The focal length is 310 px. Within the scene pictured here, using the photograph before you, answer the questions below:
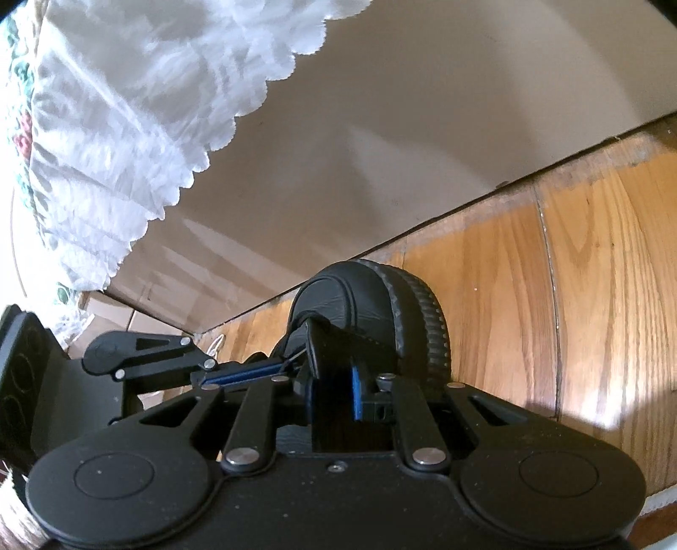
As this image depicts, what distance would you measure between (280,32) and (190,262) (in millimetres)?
400

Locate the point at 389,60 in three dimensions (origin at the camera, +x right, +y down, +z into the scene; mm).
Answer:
(34, -144, 154)

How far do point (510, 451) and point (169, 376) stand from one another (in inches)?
7.28

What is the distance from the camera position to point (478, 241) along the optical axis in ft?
0.750

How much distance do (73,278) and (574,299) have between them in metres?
0.922

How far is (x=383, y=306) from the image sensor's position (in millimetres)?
210

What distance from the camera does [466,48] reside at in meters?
0.133

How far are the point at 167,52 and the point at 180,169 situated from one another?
113 millimetres

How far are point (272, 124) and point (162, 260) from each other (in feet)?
1.193

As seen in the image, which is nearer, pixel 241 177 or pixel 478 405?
pixel 478 405

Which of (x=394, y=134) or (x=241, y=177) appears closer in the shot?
(x=394, y=134)

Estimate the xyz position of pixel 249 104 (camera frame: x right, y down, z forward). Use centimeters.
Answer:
(-6.0, -13.1, 18.5)

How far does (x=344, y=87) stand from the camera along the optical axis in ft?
0.586

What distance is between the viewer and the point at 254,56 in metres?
0.153

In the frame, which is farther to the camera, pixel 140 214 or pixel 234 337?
pixel 234 337

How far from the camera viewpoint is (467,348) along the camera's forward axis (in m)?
0.201

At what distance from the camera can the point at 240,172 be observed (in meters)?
0.270

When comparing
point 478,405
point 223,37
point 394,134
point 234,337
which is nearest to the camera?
point 478,405

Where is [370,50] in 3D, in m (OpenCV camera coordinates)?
(0.022, -0.149, 0.150)

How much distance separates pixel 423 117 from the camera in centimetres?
18.8

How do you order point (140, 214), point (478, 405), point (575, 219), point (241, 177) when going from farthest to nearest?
point (140, 214), point (241, 177), point (575, 219), point (478, 405)

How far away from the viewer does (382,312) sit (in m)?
0.206

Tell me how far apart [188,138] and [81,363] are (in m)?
0.185
